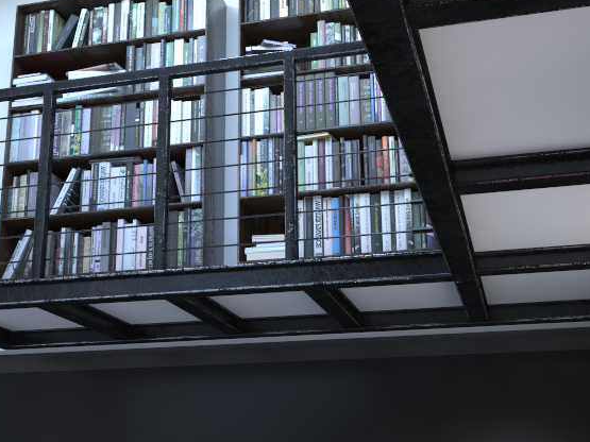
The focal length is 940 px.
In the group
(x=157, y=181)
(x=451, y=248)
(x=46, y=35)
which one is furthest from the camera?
(x=46, y=35)

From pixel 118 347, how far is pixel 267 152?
120cm

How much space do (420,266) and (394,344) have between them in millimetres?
1063

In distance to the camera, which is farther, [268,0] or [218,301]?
[268,0]

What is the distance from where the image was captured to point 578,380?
399 centimetres

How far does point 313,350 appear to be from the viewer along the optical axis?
430cm

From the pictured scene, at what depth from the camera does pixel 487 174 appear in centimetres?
234

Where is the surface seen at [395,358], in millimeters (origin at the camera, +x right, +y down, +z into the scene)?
(446, 610, 4199)

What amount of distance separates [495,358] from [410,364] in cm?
36

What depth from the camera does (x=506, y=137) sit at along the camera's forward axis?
7.23ft

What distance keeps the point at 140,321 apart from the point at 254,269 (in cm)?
110

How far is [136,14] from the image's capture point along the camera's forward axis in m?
4.62

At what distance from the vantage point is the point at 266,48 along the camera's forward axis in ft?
14.1

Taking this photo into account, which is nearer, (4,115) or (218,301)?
(218,301)

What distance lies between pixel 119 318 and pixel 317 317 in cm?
89

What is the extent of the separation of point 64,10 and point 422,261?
8.39 ft

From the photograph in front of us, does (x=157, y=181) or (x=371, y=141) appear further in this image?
(x=371, y=141)

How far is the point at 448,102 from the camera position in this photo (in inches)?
79.1

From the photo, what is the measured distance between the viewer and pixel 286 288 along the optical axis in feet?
10.9

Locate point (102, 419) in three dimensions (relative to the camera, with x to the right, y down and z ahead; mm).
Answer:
(-918, 946, 4446)

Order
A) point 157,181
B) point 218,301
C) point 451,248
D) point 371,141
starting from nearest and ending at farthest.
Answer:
point 451,248 → point 157,181 → point 218,301 → point 371,141

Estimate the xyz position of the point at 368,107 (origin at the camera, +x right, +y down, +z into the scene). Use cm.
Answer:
(32, -49, 414)

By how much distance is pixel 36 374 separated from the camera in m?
4.59
